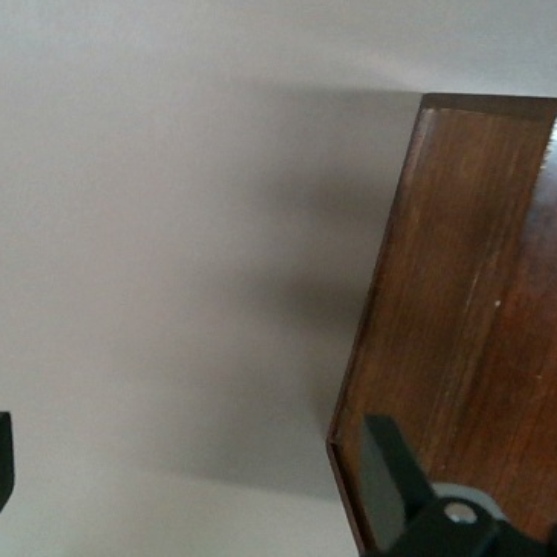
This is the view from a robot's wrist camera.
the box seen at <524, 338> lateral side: right
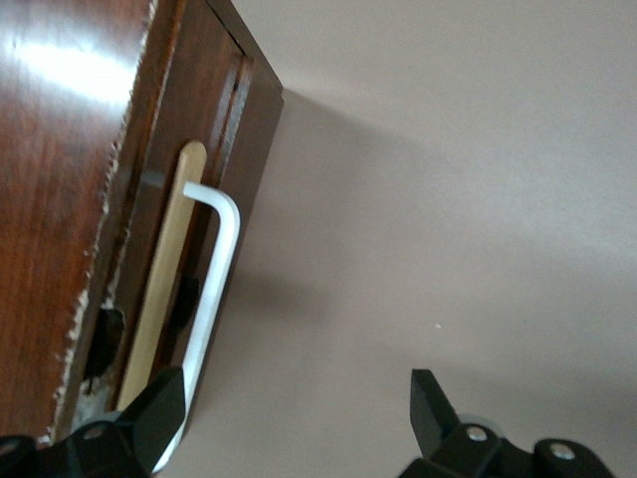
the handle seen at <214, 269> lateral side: left
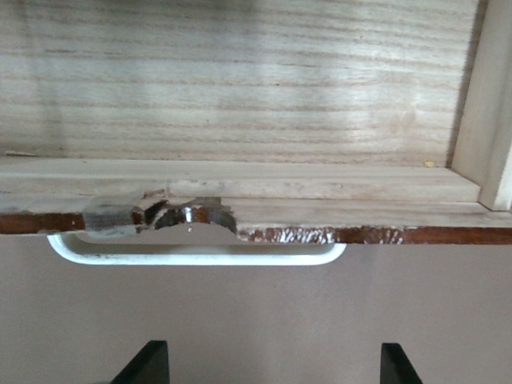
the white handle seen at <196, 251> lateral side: left
